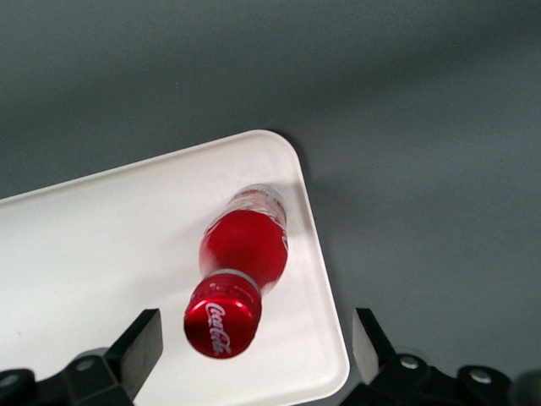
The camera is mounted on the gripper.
The 3D distance between the spot at pixel (324, 23) and the spot at pixel (210, 145) comes to 138 mm.
The 3D distance between the spot at pixel (380, 184) and the spot at pixel (401, 30) comes to 129 mm.
The spot at pixel (324, 23) lies at roughly 267 mm from the camera.
The actual distance between the spot at pixel (519, 137) and the spot at pixel (357, 231) is close to 163 mm.
Along the camera's viewing axis, the spot at pixel (401, 30) is 268 mm out.
The scene depth at the spot at pixel (210, 145) is 280 mm.
The depth of the spot at pixel (380, 184) is 290 mm.
